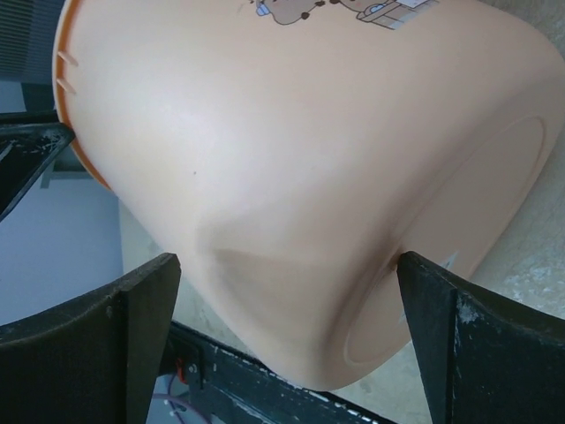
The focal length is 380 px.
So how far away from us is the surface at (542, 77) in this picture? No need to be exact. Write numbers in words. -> one hundred twenty-eight millimetres
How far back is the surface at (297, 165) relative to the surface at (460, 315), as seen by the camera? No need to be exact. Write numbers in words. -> thirty-one millimetres
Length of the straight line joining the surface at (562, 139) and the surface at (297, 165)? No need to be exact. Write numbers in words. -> two hundred nine millimetres
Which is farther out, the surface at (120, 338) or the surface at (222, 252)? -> the surface at (222, 252)
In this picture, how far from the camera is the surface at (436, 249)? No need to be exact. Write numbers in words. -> one hundred sixty millimetres
